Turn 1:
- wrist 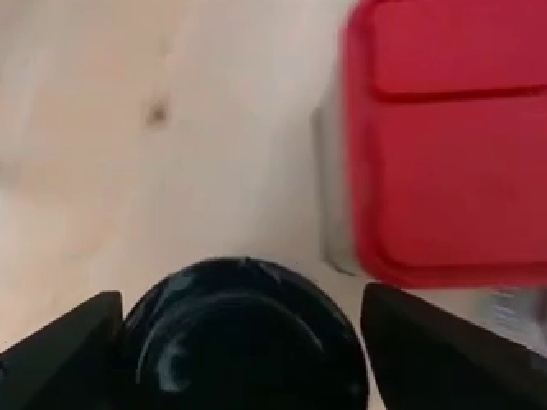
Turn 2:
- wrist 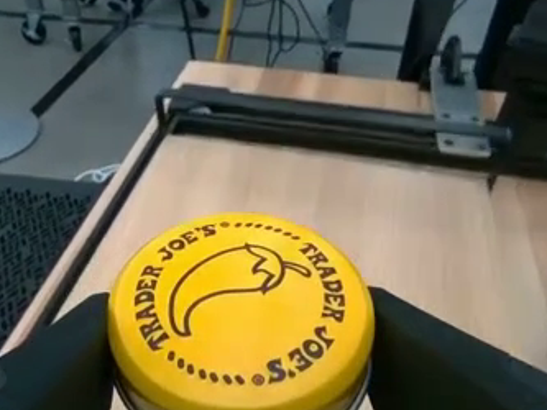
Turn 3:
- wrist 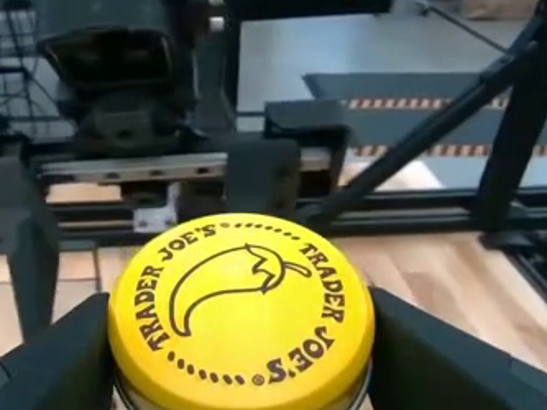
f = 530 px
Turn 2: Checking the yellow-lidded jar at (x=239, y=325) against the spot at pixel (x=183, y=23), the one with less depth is the yellow-lidded jar at (x=239, y=325).
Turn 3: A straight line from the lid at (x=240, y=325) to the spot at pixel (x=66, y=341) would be 28 millimeters long.
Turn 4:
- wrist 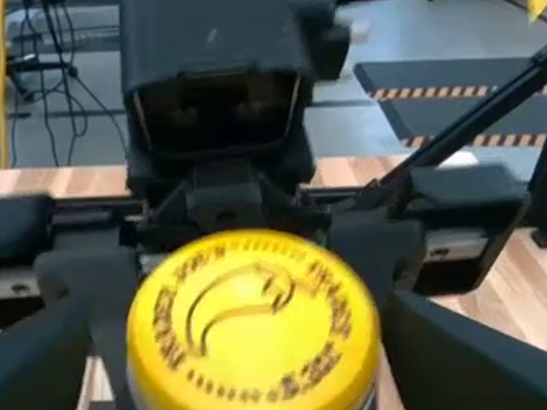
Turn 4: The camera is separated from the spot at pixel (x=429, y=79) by 2954 millimeters.
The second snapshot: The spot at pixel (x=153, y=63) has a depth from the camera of 2339 millimeters.
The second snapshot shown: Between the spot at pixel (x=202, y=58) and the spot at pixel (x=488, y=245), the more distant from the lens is the spot at pixel (x=202, y=58).
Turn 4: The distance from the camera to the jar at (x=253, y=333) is 99 millimeters.
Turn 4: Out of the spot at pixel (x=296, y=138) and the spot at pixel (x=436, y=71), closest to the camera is the spot at pixel (x=296, y=138).
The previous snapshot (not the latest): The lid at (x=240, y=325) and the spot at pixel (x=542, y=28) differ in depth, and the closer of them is the lid at (x=240, y=325).
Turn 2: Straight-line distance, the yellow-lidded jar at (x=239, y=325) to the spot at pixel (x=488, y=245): 227 millimeters.
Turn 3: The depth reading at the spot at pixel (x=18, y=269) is 192 millimeters.
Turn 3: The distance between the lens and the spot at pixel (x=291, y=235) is 106 millimeters.
